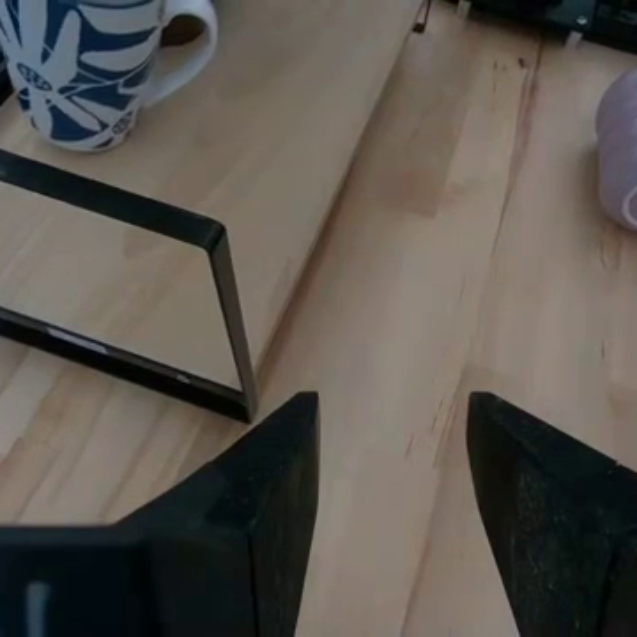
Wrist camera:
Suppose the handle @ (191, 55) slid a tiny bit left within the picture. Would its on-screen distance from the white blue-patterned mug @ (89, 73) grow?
no
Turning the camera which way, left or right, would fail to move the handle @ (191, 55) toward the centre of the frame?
right
